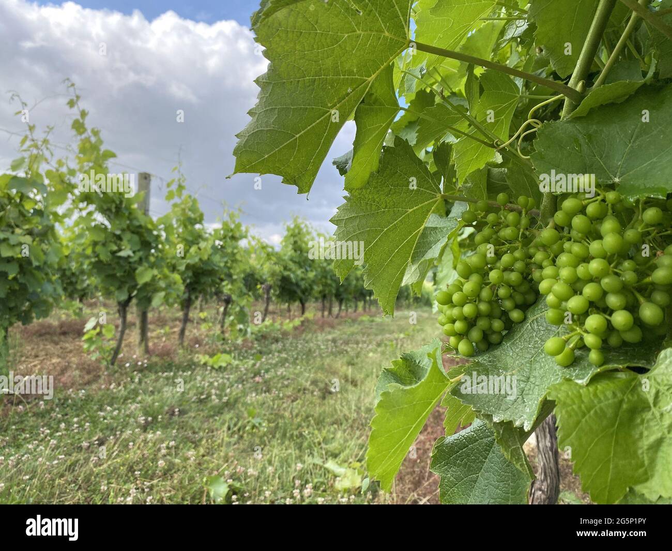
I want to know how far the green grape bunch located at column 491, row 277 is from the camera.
26.8 centimetres
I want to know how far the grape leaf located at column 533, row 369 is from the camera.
25.2 centimetres
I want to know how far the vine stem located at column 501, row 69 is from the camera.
26.2 centimetres
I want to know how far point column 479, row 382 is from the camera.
25.7 centimetres
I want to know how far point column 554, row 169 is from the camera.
25.6 centimetres
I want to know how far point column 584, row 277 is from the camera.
23.1 centimetres
